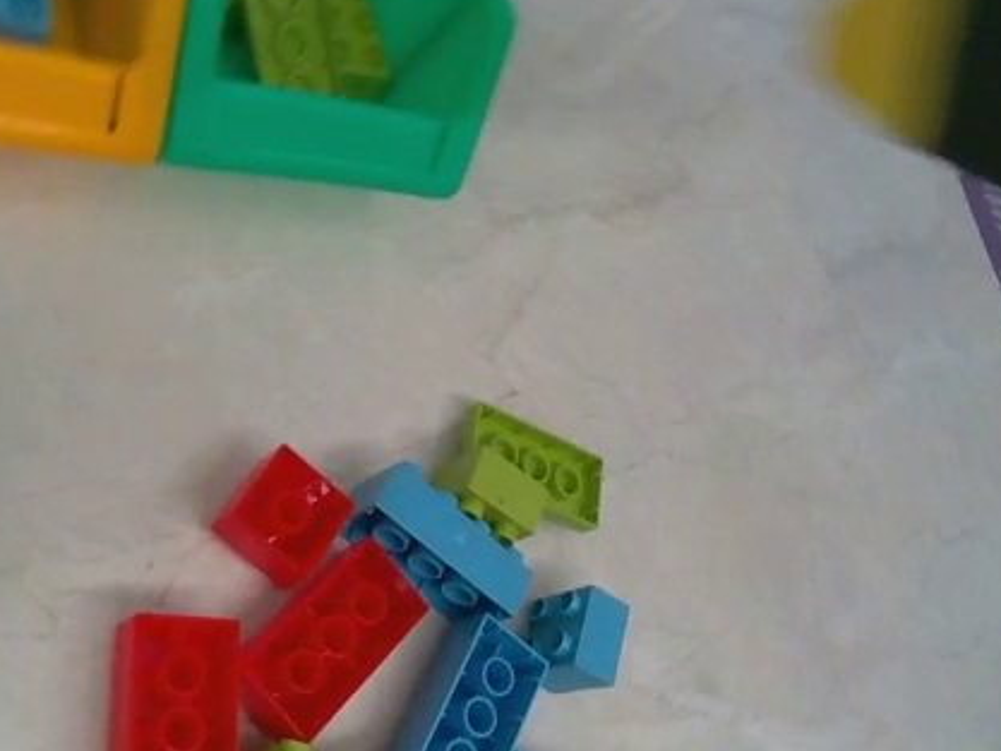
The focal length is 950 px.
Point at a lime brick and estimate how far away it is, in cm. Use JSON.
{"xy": [553, 459], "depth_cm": 38.0}
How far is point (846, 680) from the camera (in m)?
0.449
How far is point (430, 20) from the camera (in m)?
0.357
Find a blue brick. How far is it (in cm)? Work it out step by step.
Location: (471, 704)
Endpoints: (418, 692), (516, 736)
Size in the image = sqrt((516 - 418)^2 + (736 - 692)^2) = 107 px
Physical size ≈ 3.7 cm
Distance from the camera = focal length * physical size / size in the image = 950 * 3.7 / 107 = 32.9 cm
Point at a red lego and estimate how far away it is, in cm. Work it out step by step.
Location: (284, 519)
Endpoints: (249, 563), (322, 476)
Size in the image = sqrt((322 - 249)^2 + (563 - 476)^2) = 114 px
Physical size ≈ 3.6 cm
Distance from the camera = focal length * physical size / size in the image = 950 * 3.6 / 114 = 30.0 cm
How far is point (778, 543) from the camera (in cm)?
45.3
